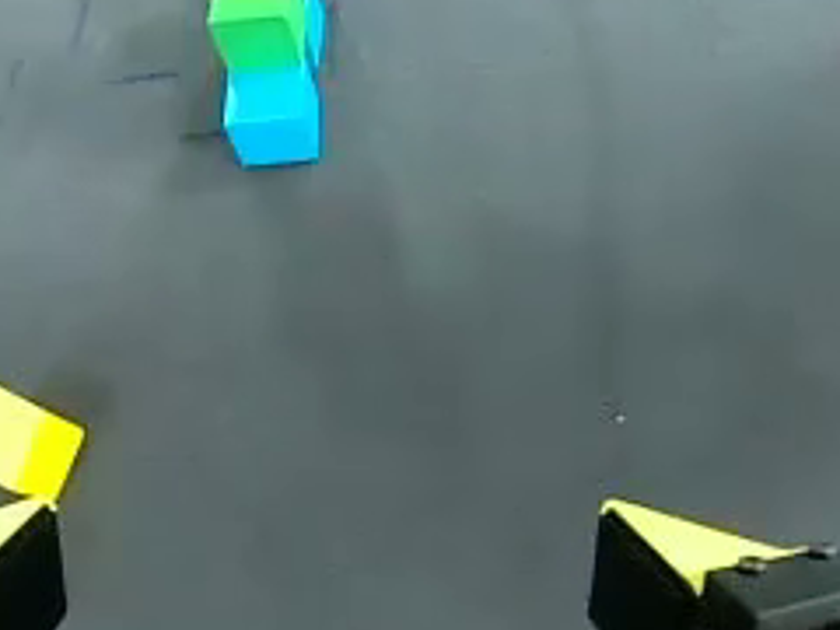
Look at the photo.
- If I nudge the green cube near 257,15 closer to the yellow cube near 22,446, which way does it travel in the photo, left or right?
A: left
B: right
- A
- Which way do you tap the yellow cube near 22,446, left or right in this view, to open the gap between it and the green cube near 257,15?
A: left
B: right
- A
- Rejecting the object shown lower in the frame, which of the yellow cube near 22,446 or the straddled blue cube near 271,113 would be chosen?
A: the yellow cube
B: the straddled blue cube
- B
